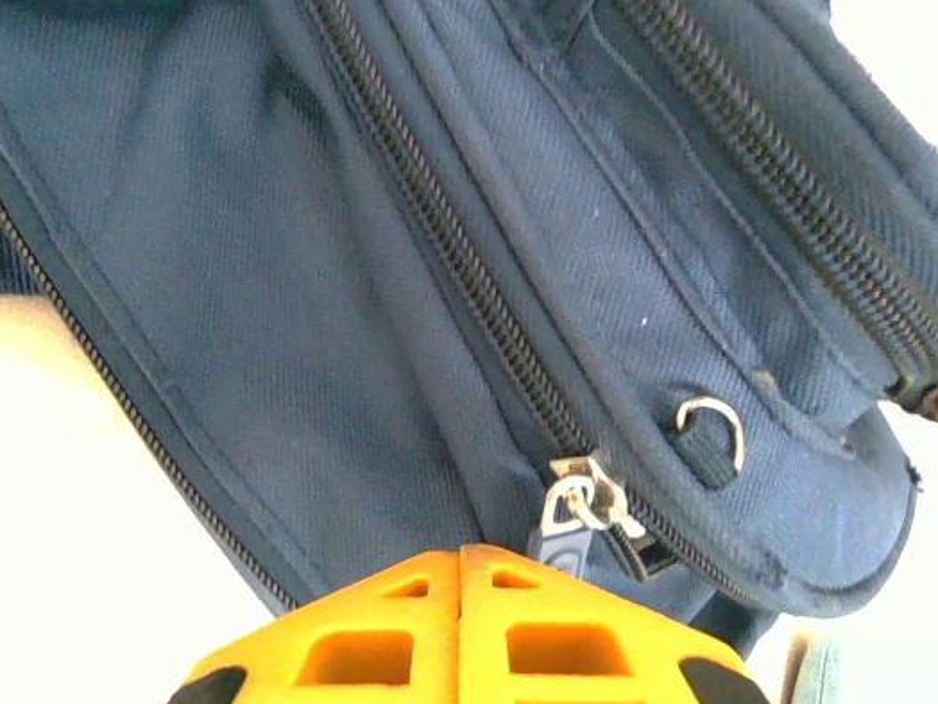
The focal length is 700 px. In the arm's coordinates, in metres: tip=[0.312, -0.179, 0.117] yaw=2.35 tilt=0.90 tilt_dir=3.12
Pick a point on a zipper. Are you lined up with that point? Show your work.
Zipper: pixel (860, 274)
Where the gripper would land if it went straight down: (327, 543)
Error right in the image ~ 0.032 m
Error up in the image ~ 0.039 m
Image right, in the arm's axes = (cos(yaw), sin(yaw)) = (cos(2.35), sin(2.35)) = (-0.703, 0.711)
Image up, in the arm's axes = (-sin(yaw), cos(yaw)) = (-0.711, -0.703)
Move = error right * image right + error up * image up = 0.032 * (-0.703, 0.711) + 0.039 * (-0.711, -0.703) = (-0.050, -0.005) m
Goal = tip + move = (0.312, -0.179) + (-0.050, -0.005) = (0.262, -0.184) m
Distance to move = sqrt((-0.050)**2 + (-0.005)**2) = 0.050 m
Lined up (within 0.02 m)? 0.050 >= 0.02, so no
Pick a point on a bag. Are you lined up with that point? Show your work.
Bag: pixel (410, 203)
Where the gripper would land if it went straight down: (327, 543)
Error right in the image ~ -0.003 m
Error up in the image ~ 0.052 m
Image right, in the arm's axes = (cos(yaw), sin(yaw)) = (cos(2.35), sin(2.35)) = (-0.703, 0.711)
Image up, in the arm's axes = (-sin(yaw), cos(yaw)) = (-0.711, -0.703)
Move = error right * image right + error up * image up = -0.003 * (-0.703, 0.711) + 0.052 * (-0.711, -0.703) = (-0.035, -0.039) m
Goal = tip + move = (0.312, -0.179) + (-0.035, -0.039) = (0.277, -0.218) m
Distance to move = sqrt((-0.035)**2 + (-0.039)**2) = 0.052 m
Lined up (within 0.02 m)? 0.052 >= 0.02, so no
